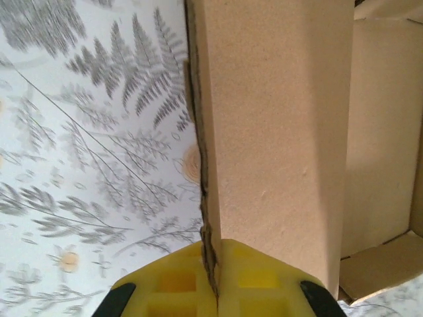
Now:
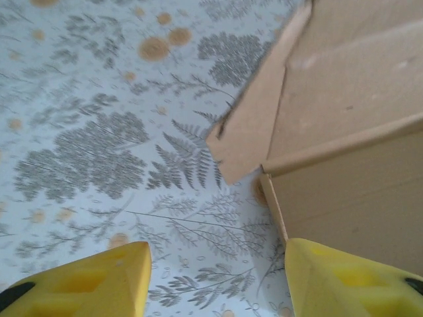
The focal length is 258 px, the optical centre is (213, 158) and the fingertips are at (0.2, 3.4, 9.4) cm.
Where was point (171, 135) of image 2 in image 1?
[142, 26]
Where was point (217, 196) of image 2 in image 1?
[144, 134]
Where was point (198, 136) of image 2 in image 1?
[173, 53]
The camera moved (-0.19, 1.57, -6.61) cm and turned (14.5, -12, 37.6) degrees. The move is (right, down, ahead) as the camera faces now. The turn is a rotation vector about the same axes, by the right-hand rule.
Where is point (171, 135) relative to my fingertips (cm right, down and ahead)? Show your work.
In image 1: (142, 26)
Lens distortion: small, but the shift is too small to rely on once the turn is undone
Estimated depth: about 31.2 cm
Right of the camera = (x - centre x) * depth / focal length = (171 - 213) * 31.2 / 258 = -5.1 cm
Down from the camera = (y - centre y) * depth / focal length = (135 - 158) * 31.2 / 258 = -2.8 cm
From the fingertips = (right, down, depth) - fingertips = (-5.1, -2.8, 31.2) - (0.2, 3.4, 9.4) = (-5.3, -6.2, 21.8) cm
Would the fingertips close on that exact spot? no
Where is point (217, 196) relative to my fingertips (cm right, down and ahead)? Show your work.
In image 1: (144, 134)
Lens distortion: small
With the camera's turn undone = (144, 134) rotated by (-14.5, 12, -37.6) degrees = (216, 225)
Parallax in y = 225 - 196 = 29 px
Pixels from centre = 225 - 158 = 67 px
Depth = (focal length * move down - pixels from centre * move ahead) / parallax = (258 * 1.57 - 67 * (-6.61)) / 29 = (405.06 - (-442.87)) / 29 = 847.93 / 29 = 29.2 cm
Right of the camera = (x - centre x) * depth / focal length = (217 - 213) * 29.2 / 258 = 0.5 cm
Down from the camera = (y - centre y) * depth / focal length = (196 - 158) * 29.2 / 258 = 4.3 cm
From the fingertips = (right, down, depth) - fingertips = (0.5, 4.3, 29.2) - (0.2, 3.4, 9.4) = (0.3, 0.9, 19.8) cm
Would the fingertips close on that exact spot? no
